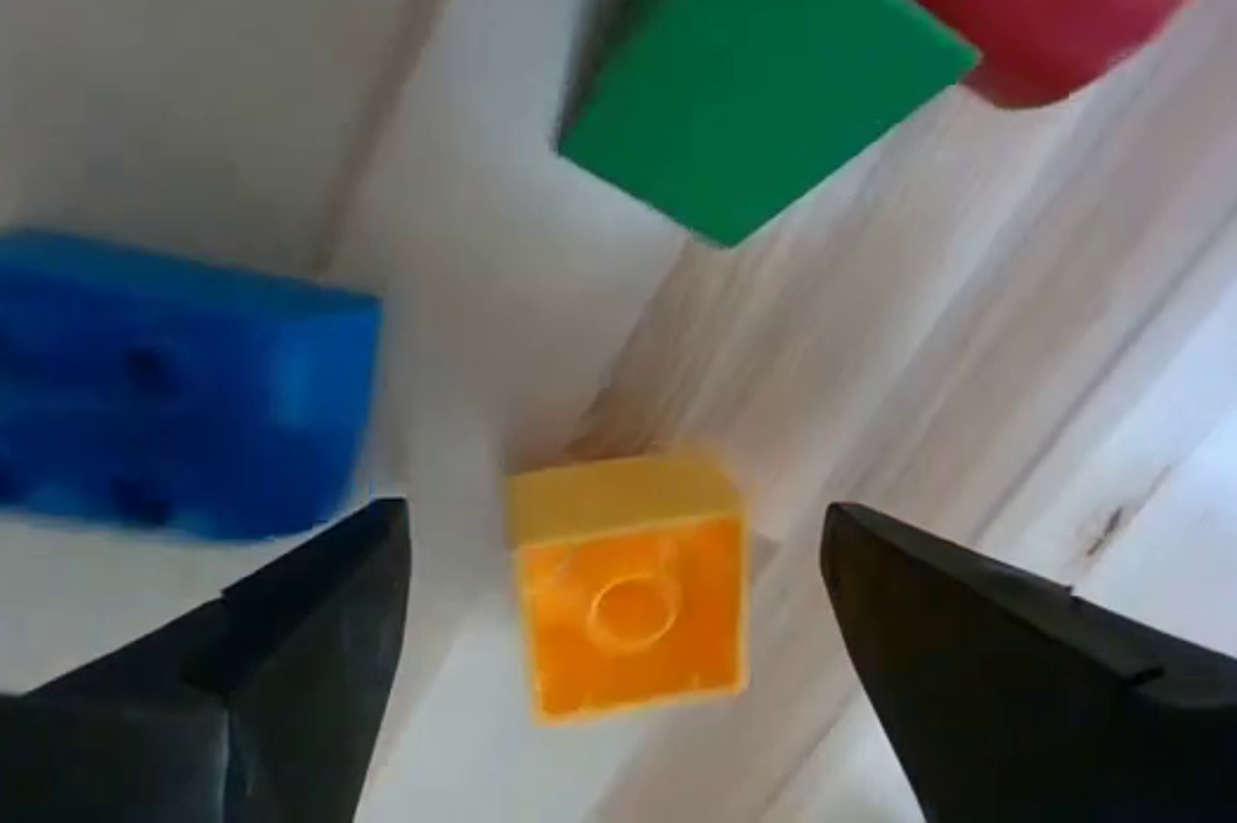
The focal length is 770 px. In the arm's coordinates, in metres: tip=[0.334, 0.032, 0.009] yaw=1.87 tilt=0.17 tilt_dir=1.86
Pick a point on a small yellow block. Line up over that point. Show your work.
Small yellow block: at (623, 599)
Going straight down, the gripper lands at: (630, 532)
Offset right in the picture ≈ -0.003 m
Offset up in the picture ≈ -0.006 m
Picture right, in the arm's axes = (cos(yaw), sin(yaw)) = (cos(1.87), sin(1.87)) = (-0.295, 0.956)
Picture up, in the arm's axes = (-sin(yaw), cos(yaw)) = (-0.956, -0.295)
Move = offset right × picture right + offset up × picture up = -0.003 × (-0.295, 0.956) + (-0.006) × (-0.956, -0.295) = (0.007, -0.001) m
Target = tip + move = (0.334, 0.032) + (0.007, -0.001) = (0.341, 0.031) m
Length of the move = √(0.007² + (-0.001)²) = 0.007 m
Already lined up (within 0.02 m)? 0.007 < 0.02, so yes
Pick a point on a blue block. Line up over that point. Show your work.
Blue block: at (138, 410)
Going straight down, the gripper lands at: (630, 532)
Offset right in the picture ≈ -0.058 m
Offset up in the picture ≈ 0.024 m
Picture right, in the arm's axes = (cos(yaw), sin(yaw)) = (cos(1.87), sin(1.87)) = (-0.295, 0.956)
Picture up, in the arm's axes = (-sin(yaw), cos(yaw)) = (-0.956, -0.295)
Move = offset right × picture right + offset up × picture up = -0.058 × (-0.295, 0.956) + 0.024 × (-0.956, -0.295) = (-0.006, -0.063) m
Target = tip + move = (0.334, 0.032) + (-0.006, -0.063) = (0.328, -0.031) m
Length of the move = √((-0.006)² + (-0.063)²) = 0.063 m
Already lined up (within 0.02 m)? 0.063 ≥ 0.02, so no
